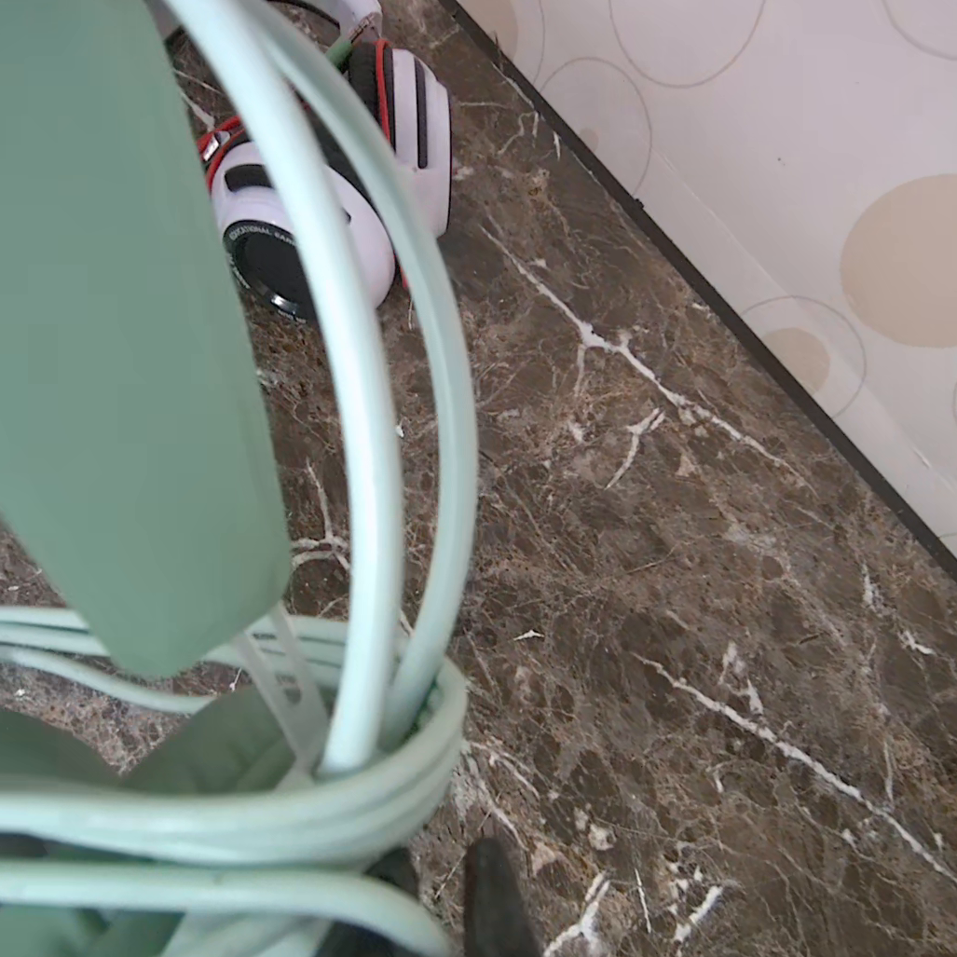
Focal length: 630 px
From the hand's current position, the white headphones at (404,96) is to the left.
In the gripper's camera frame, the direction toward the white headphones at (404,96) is up.
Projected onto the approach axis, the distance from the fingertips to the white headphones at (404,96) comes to 11.9 inches.
